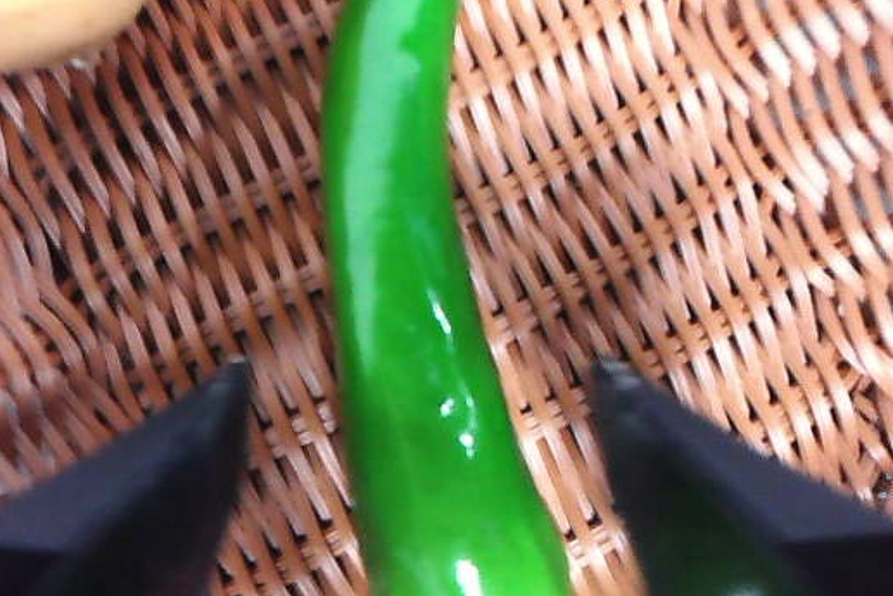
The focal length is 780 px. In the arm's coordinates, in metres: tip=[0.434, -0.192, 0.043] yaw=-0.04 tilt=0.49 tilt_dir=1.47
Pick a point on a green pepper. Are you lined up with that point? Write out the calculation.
Green pepper: pixel (411, 311)
Spot straight below the gripper: (422, 384)
Gap right in the image ≈ -0.002 m
Gap up in the image ≈ 0.012 m
Image right, in the arm's axes = (cos(yaw), sin(yaw)) = (cos(-0.04), sin(-0.04)) = (0.999, -0.040)
Image up, in the arm's axes = (-sin(yaw), cos(yaw)) = (0.040, 0.999)
Move = gap right · image right + gap up · image up = -0.002 · (0.999, -0.040) + 0.012 · (0.040, 0.999) = (-0.002, 0.012) m
Goal = tip + move = (0.434, -0.192) + (-0.002, 0.012) = (0.432, -0.180) m
Length of the move = √((-0.002)² + 0.012²) = 0.012 m
Lined up (within 0.02 m)? 0.012 < 0.02, so yes
